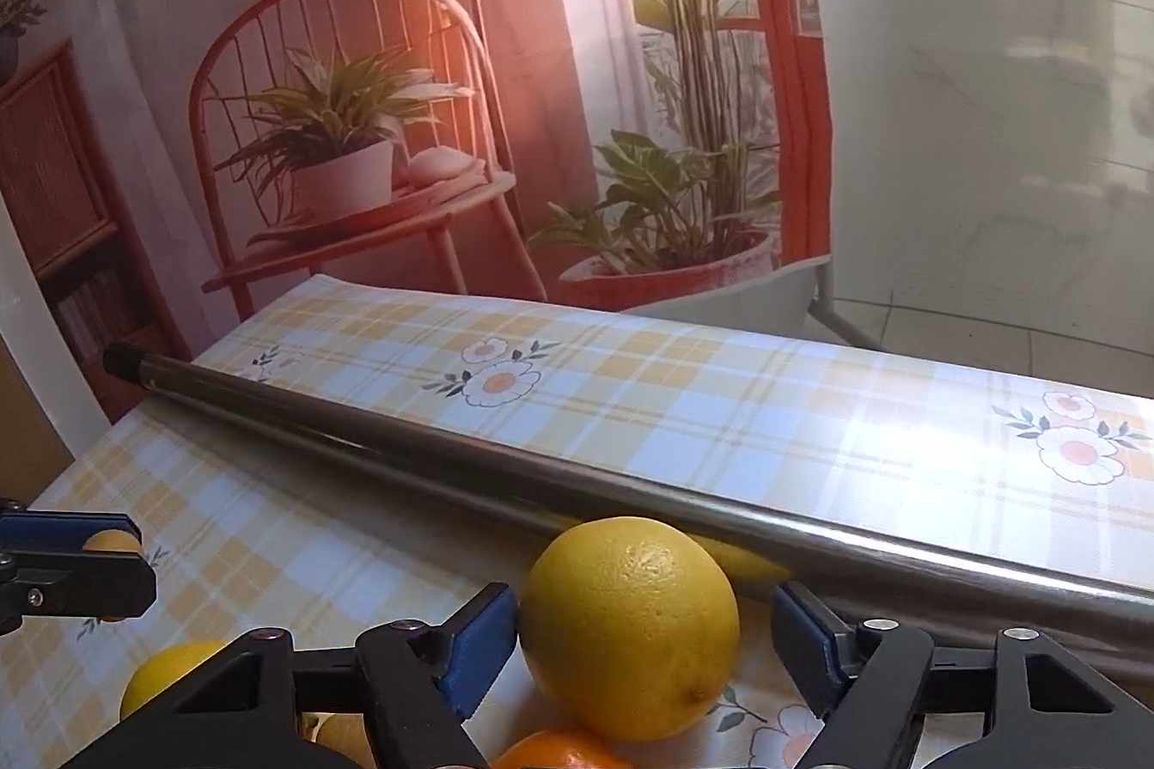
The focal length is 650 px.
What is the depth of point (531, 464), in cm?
21.7
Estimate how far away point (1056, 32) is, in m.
0.746
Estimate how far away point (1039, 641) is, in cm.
8.0
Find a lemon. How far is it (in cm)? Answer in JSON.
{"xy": [628, 613], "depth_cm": 11.9}
